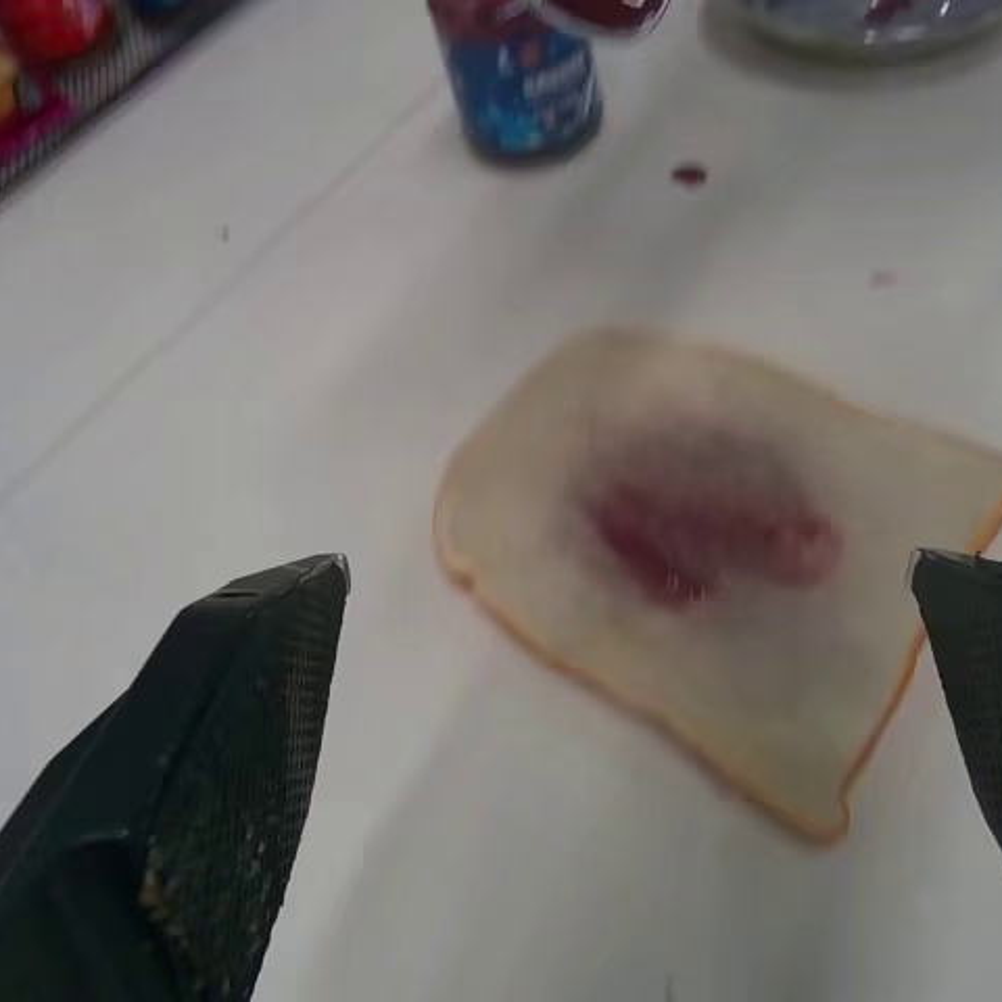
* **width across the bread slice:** 130mm.
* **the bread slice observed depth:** 209mm.
